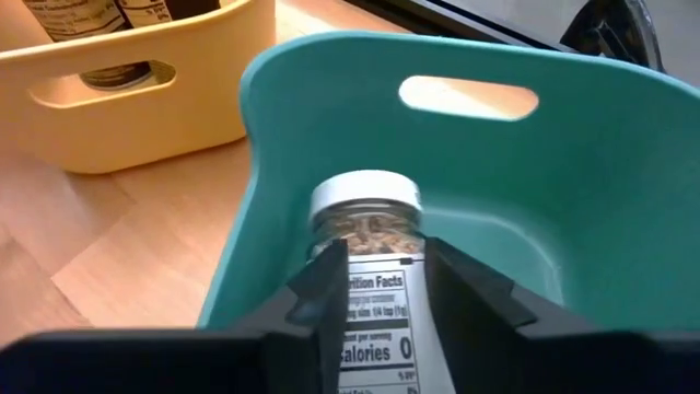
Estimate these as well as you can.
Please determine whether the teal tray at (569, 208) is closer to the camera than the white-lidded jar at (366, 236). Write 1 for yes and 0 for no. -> 0
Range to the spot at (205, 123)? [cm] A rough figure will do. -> 17 cm
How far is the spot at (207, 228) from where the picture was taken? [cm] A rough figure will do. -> 17 cm
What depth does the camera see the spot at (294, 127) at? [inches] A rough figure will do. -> 5 in
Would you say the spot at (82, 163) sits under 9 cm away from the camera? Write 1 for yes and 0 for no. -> 0
